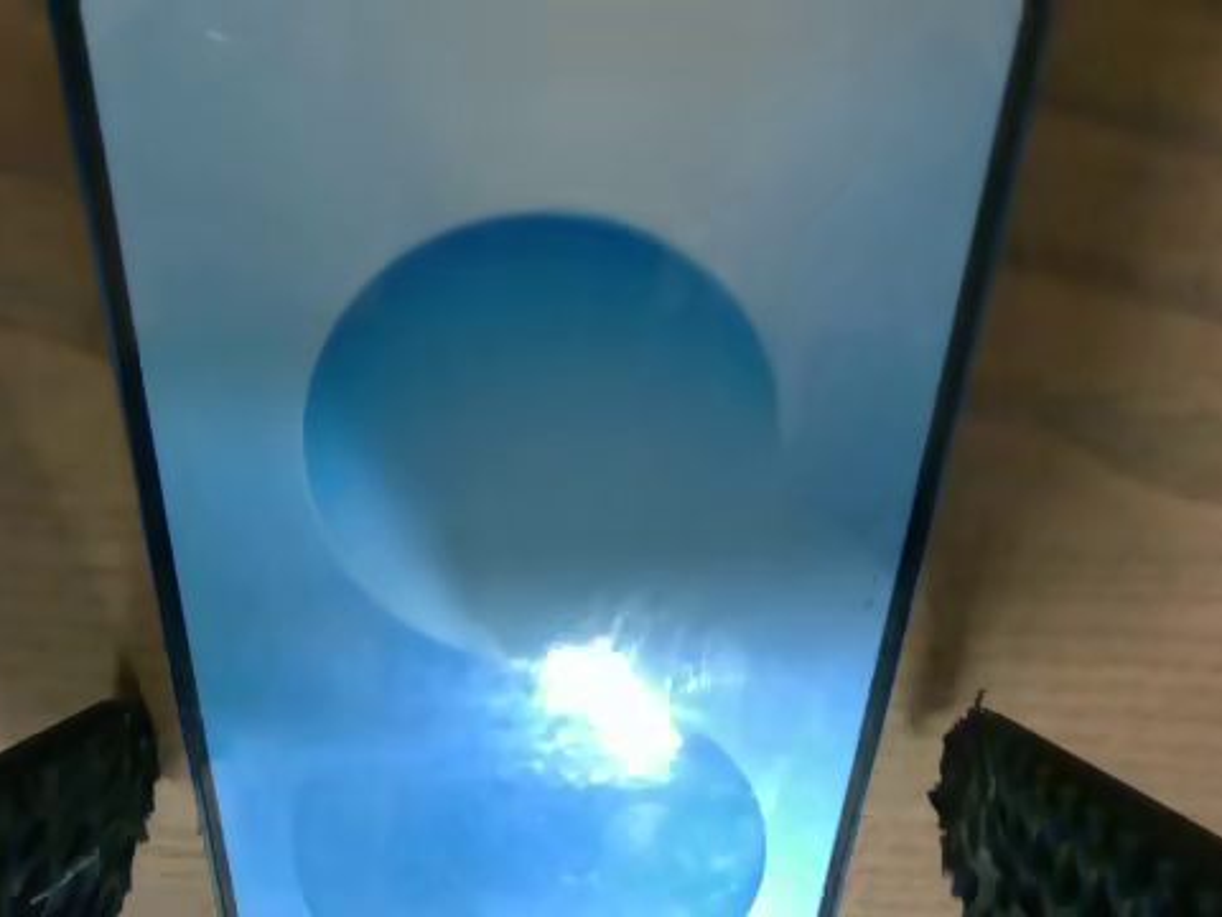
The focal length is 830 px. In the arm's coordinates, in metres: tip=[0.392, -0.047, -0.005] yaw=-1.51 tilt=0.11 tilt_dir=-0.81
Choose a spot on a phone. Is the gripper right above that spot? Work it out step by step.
Phone: pixel (543, 250)
Going straight down, the gripper lands at: (544, 751)
Gap right in the image ~ -0.001 m
Gap up in the image ~ 0.056 m
Image right, in the arm's axes = (cos(yaw), sin(yaw)) = (cos(-1.51), sin(-1.51)) = (0.061, -0.998)
Image up, in the arm's axes = (-sin(yaw), cos(yaw)) = (0.998, 0.061)
Move = gap right * image right + gap up * image up = -0.001 * (0.061, -0.998) + 0.056 * (0.998, 0.061) = (0.056, 0.004) m
Target = tip + move = (0.392, -0.047) + (0.056, 0.004) = (0.448, -0.043) m
Distance to move = sqrt(0.056**2 + 0.004**2) = 0.056 m
Lined up (within 0.02 m)? 0.056 >= 0.02, so no
